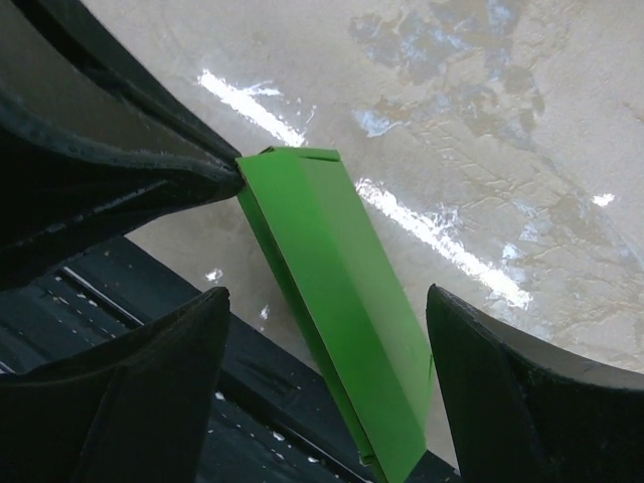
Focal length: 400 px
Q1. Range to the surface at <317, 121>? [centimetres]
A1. The surface at <317, 121> sits about 23.6 centimetres away.

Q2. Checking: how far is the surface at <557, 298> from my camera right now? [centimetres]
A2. Roughly 23.1 centimetres.

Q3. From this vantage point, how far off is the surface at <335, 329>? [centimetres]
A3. About 13.5 centimetres from the camera.

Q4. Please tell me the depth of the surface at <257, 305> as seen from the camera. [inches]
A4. About 9.2 inches from the camera.

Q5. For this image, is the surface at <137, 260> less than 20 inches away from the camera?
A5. yes

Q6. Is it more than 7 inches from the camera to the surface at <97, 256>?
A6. yes

